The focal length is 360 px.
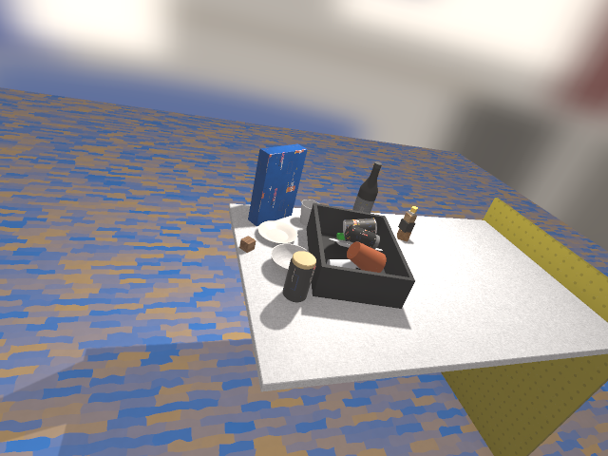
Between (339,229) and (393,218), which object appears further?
(393,218)

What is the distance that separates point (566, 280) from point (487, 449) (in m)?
0.986

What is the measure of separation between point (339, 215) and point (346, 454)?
1131mm

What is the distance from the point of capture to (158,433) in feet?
5.182

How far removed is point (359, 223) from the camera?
4.517 feet

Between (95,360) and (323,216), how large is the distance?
1.362 m

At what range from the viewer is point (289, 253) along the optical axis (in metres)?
1.272

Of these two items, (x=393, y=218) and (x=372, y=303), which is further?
(x=393, y=218)

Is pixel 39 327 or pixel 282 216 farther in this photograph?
pixel 39 327

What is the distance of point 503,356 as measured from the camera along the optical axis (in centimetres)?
110.3

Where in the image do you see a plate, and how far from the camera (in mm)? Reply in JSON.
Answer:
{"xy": [277, 232], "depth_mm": 1399}

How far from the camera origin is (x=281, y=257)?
1.255m

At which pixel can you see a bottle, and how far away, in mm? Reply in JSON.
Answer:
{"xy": [368, 191], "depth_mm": 1455}

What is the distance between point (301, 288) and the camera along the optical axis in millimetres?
1064

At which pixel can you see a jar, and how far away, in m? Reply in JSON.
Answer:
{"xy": [299, 276], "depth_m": 1.041}

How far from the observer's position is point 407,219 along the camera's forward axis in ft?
5.017

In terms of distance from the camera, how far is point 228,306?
2.296 meters

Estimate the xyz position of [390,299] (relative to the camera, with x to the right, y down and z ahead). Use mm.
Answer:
(278, 230, 1162)

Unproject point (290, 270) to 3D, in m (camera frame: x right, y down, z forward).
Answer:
(-0.040, 0.123, 1.054)

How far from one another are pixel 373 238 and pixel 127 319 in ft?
4.977
